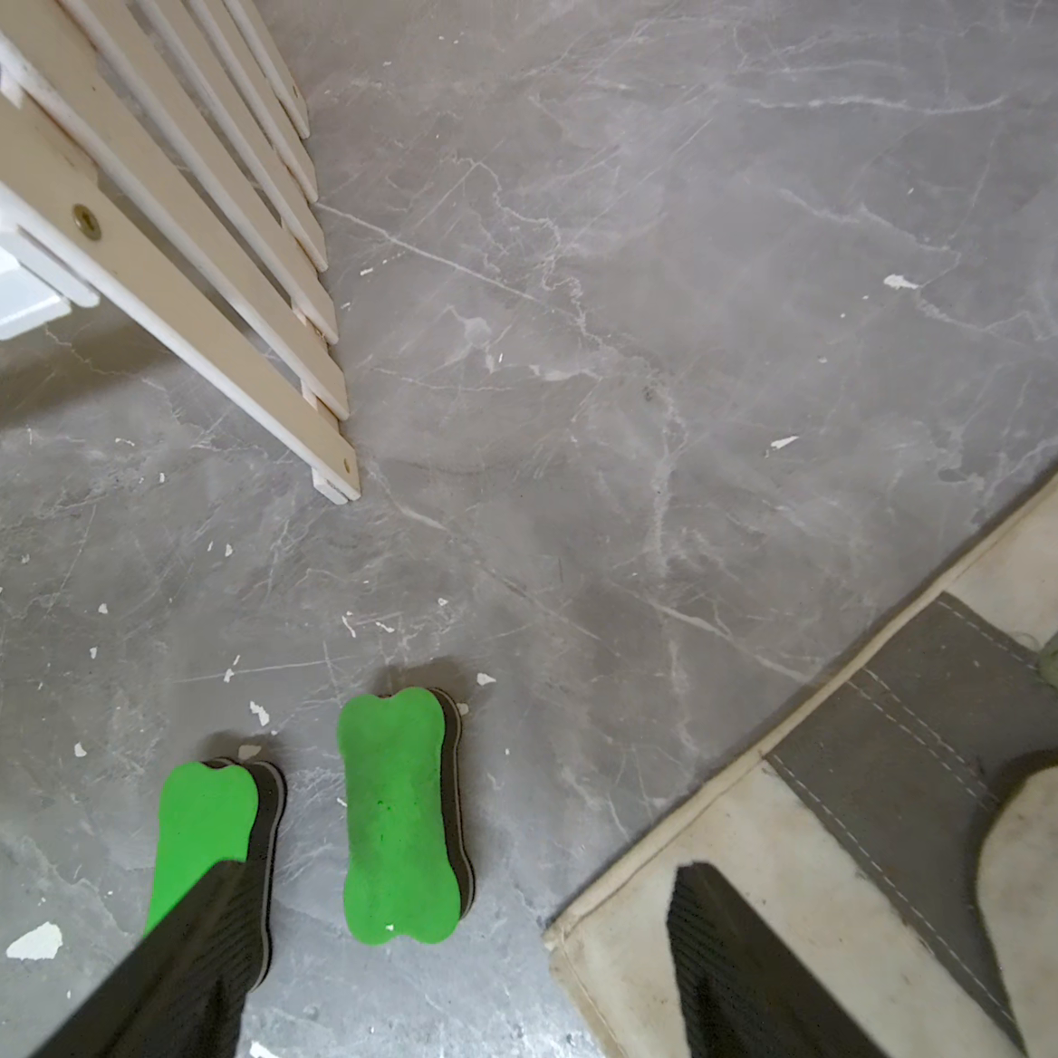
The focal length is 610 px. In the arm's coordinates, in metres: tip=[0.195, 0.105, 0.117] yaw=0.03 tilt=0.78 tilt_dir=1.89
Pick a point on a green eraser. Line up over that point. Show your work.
Green eraser: at (411, 877)
Spot straight below the gripper: (549, 812)
Gap right in the image ≈ -0.041 m
Gap up in the image ≈ -0.017 m
Image right, in the arm's axes = (cos(yaw), sin(yaw)) = (cos(0.03), sin(0.03)) = (1.000, 0.030)
Image up, in the arm's axes = (-sin(yaw), cos(yaw)) = (-0.030, 1.000)
Move = gap right × image right + gap up × image up = -0.041 × (1.000, 0.030) + (-0.017) × (-0.030, 1.000) = (-0.040, -0.018) m
Target = tip + move = (0.195, 0.105) + (-0.040, -0.018) = (0.155, 0.087) m
Distance to move = √((-0.040)² + (-0.018)²) = 0.044 m
Lined up to begin with (within 0.02 m)? 0.044 ≥ 0.02, so no
